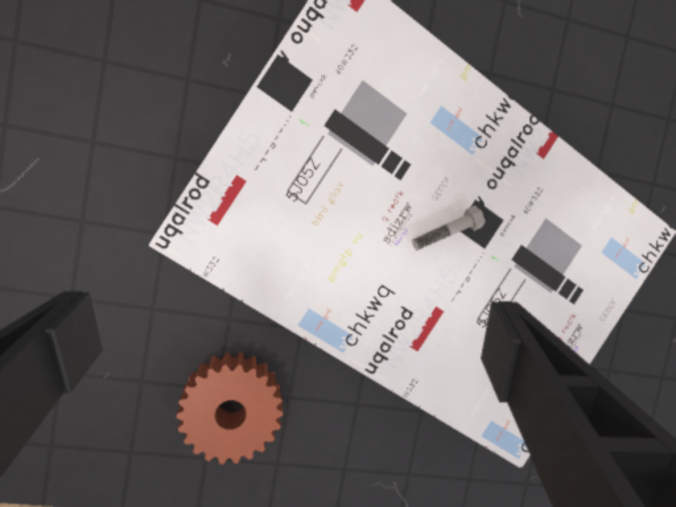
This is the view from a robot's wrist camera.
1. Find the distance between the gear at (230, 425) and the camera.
22.3 cm.
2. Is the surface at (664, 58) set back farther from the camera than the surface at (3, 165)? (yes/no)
Yes.
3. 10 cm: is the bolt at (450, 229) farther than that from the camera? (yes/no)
Yes.
